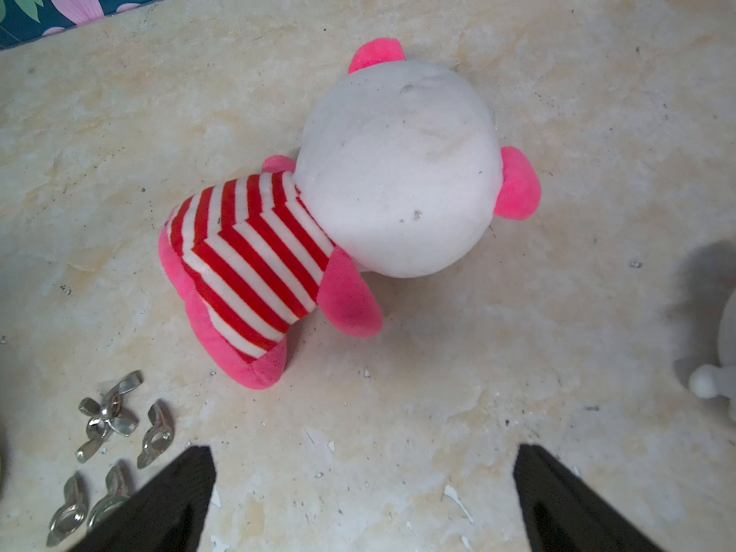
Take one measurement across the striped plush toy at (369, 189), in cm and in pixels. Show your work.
Real span ≈ 17.0 cm
Edge pixels: (191, 325), (484, 103)
Span in pixels = √((484 - 191)² + (325 - 103)²) = 368 px
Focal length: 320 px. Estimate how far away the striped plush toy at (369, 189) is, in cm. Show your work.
Distance from the camera = focal length × real span / span in pixels = 320 × 17.0 / 368 = 14.8 cm
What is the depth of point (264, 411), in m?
0.198
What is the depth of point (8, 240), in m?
0.257
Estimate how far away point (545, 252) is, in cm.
20.2
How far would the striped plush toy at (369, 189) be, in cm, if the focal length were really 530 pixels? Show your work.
Distance from the camera = focal length × real span / span in pixels = 530 × 17.0 / 368 = 24.5 cm
